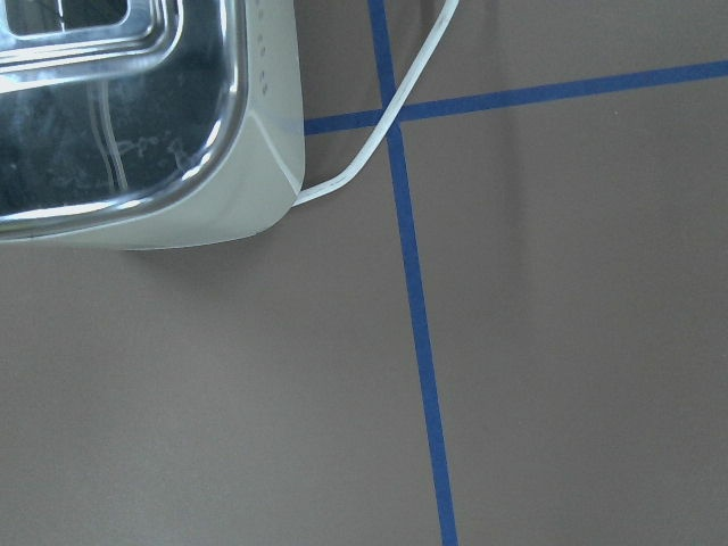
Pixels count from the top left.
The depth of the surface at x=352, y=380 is 34.2cm.
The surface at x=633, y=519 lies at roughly 34.2cm from the camera.
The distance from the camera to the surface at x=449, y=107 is 33.4cm.
